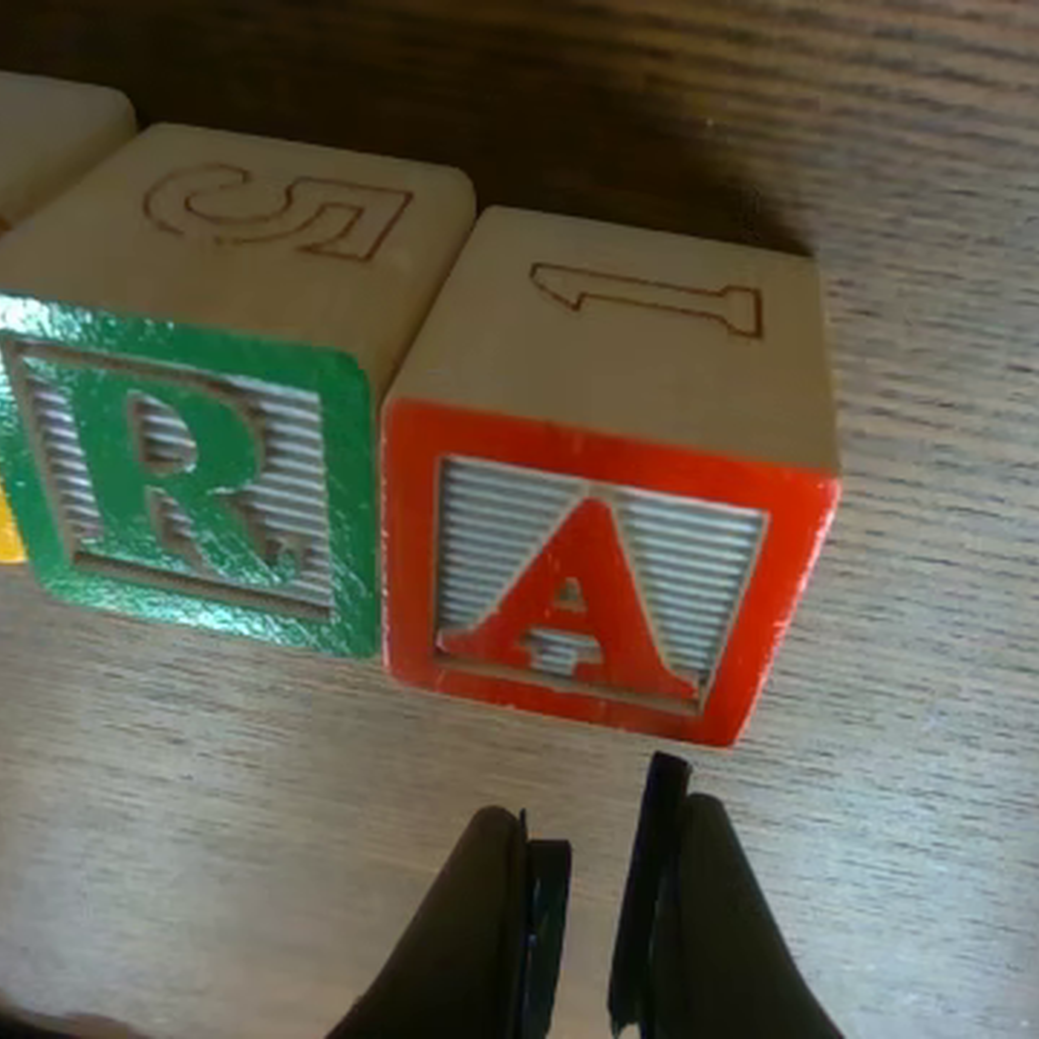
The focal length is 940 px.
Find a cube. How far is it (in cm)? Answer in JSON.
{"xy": [610, 419], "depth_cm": 5.5}
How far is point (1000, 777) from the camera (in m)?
0.12
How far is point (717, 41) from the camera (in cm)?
7.1
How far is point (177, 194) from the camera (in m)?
0.07
